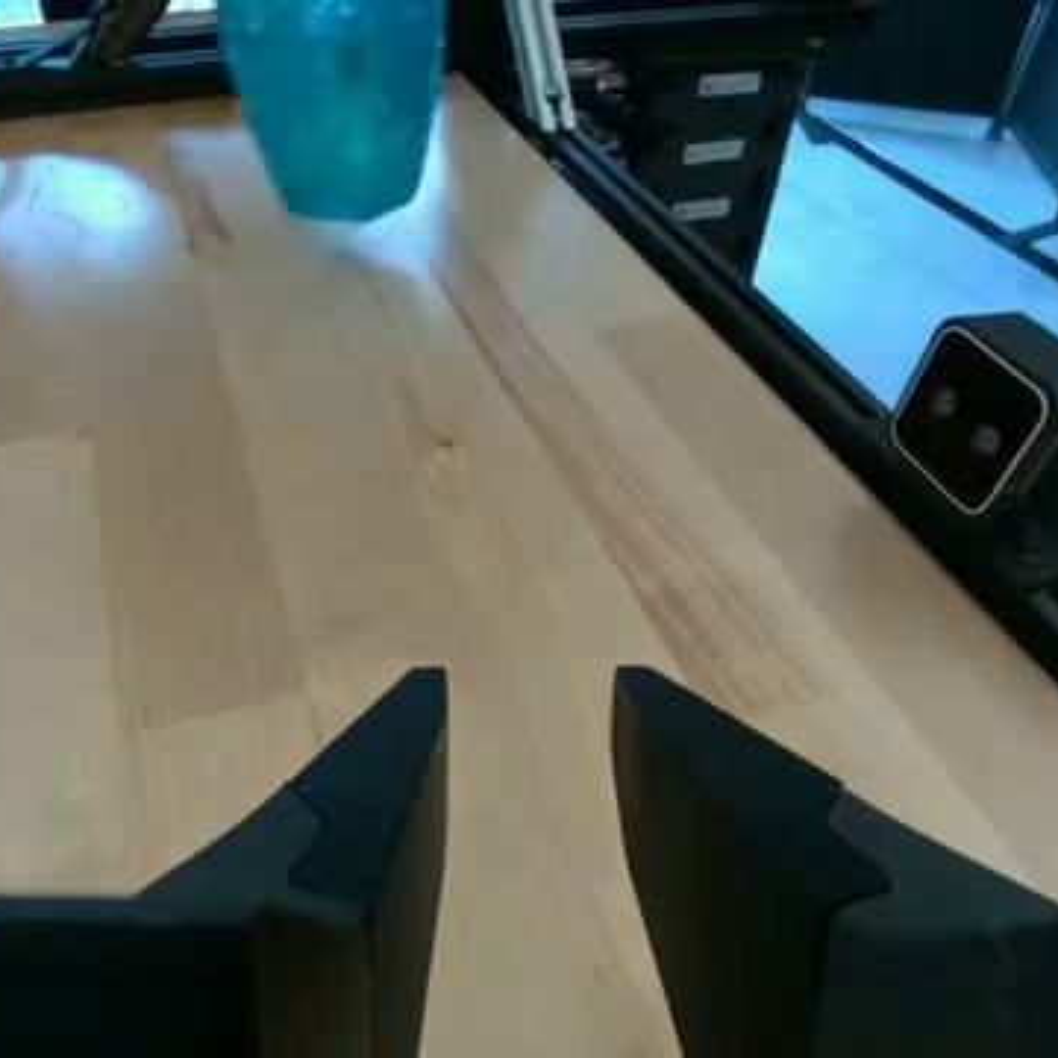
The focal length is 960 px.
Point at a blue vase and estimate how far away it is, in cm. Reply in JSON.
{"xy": [333, 60], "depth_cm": 34.9}
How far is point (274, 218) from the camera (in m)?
0.43
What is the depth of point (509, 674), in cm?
24.8
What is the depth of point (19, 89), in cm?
51.0
